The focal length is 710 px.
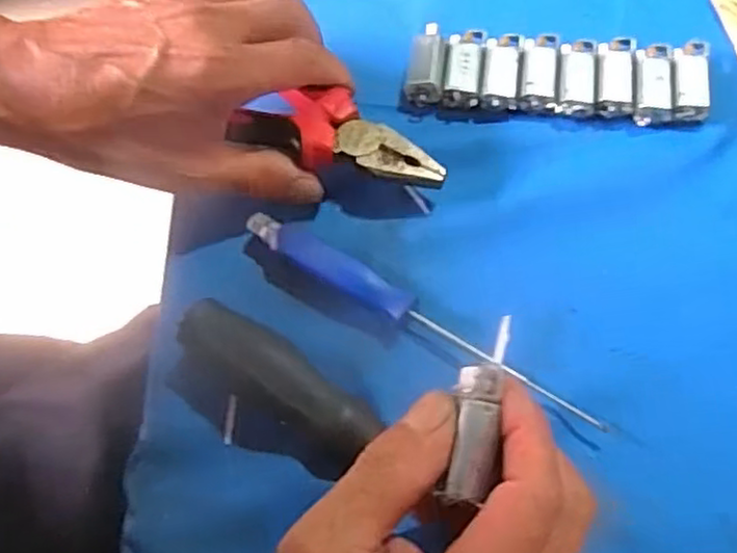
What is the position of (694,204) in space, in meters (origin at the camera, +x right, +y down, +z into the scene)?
(0.165, -0.037, 0.340)

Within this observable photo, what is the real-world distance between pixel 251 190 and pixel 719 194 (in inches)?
9.21

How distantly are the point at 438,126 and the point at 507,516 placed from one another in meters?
0.230

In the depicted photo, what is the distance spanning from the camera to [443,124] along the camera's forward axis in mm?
380

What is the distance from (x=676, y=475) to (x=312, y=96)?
24.7 cm

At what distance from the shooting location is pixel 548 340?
0.327m

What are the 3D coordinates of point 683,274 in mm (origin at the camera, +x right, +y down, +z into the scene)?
(153, -1, 327)

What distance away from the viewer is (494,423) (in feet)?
0.759

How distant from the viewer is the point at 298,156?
1.170 feet

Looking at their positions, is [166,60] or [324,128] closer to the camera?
[166,60]

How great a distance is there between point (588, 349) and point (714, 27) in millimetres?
210

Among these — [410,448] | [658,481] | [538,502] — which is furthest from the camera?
[658,481]

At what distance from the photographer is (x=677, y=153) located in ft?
1.158

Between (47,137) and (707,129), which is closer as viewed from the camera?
(47,137)

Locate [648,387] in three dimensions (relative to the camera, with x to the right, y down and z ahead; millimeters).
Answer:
(130, 51, 312)

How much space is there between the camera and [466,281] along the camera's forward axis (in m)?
0.343

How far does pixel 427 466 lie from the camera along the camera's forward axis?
8.98 inches

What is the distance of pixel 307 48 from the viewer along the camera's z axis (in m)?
0.339

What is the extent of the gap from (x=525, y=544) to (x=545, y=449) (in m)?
0.031

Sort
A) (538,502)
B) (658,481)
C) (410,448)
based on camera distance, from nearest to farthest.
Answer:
1. (538,502)
2. (410,448)
3. (658,481)

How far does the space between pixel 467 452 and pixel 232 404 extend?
139 millimetres

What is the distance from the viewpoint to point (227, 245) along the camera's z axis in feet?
1.200
